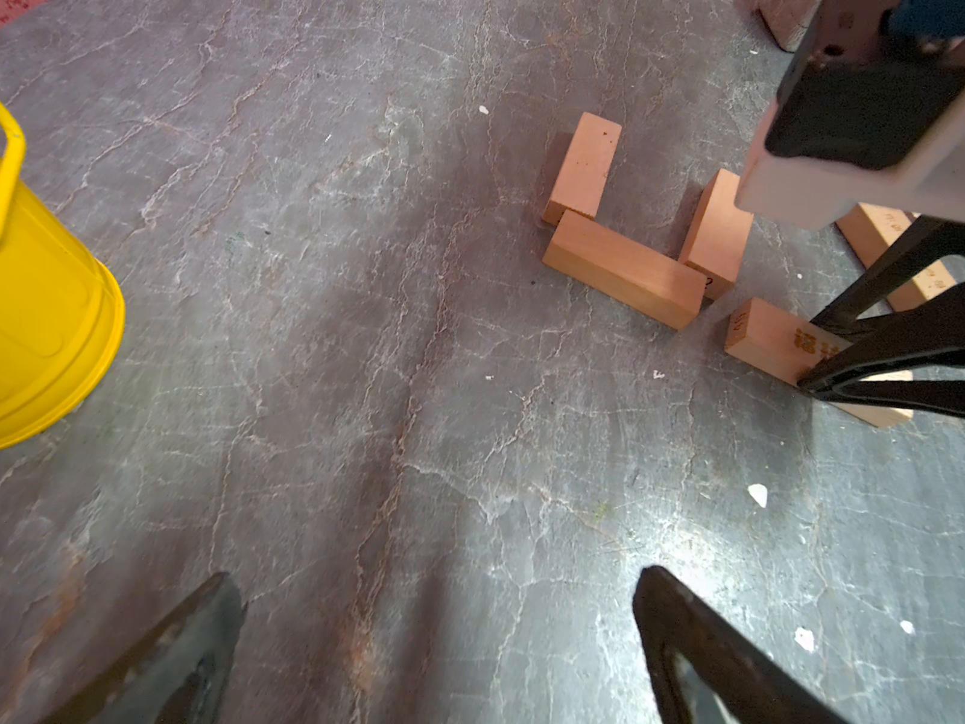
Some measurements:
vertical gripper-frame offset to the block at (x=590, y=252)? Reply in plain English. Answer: The TCP, moving up or down in the tool frame to center on the block at (x=590, y=252), needs to go 0.041 m up.
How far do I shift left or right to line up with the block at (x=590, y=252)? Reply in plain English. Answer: The arm's lateral step to align the jaws with the block at (x=590, y=252) is 0.075 m to the right.
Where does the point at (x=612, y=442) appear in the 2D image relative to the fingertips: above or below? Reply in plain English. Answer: In the 2D image, the point at (x=612, y=442) is above the fingertips.
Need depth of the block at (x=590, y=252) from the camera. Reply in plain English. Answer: The distance between the lens and the block at (x=590, y=252) is 0.201 m.
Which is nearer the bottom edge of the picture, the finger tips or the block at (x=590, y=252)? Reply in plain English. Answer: The finger tips are nearer the bottom of the picture than the block at (x=590, y=252).
